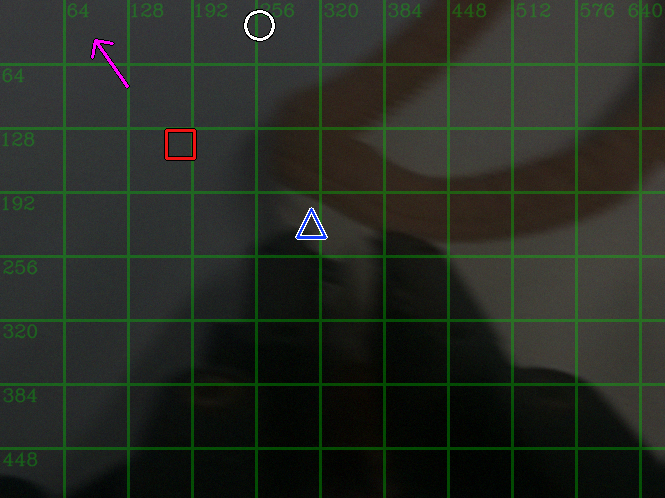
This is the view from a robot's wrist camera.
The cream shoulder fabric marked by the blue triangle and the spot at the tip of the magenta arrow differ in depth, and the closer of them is the cream shoulder fabric marked by the blue triangle.
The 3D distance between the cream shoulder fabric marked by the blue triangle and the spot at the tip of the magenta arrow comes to 6.0 cm.
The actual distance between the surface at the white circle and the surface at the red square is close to 3.0 cm.
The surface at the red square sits 11.7 cm from the camera.
